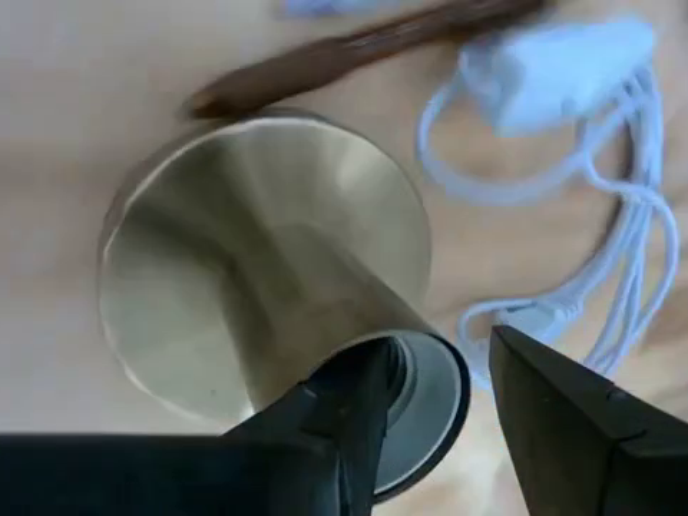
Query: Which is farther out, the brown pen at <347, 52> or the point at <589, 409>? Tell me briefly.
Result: The more distant is the brown pen at <347, 52>.
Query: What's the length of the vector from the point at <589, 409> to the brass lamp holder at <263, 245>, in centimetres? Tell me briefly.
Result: Somewhere around 7.7 centimetres.
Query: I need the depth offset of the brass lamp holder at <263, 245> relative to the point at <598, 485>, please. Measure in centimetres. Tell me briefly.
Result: The gap is 5.7 centimetres.
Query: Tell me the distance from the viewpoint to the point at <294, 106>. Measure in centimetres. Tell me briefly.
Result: I'd say 11.0 centimetres.
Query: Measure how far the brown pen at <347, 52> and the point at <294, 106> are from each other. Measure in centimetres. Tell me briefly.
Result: I get 1.8 centimetres.
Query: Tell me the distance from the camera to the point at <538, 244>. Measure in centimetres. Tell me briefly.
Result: The camera is 15.1 centimetres from the point at <538, 244>.
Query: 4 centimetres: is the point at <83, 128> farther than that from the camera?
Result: Yes
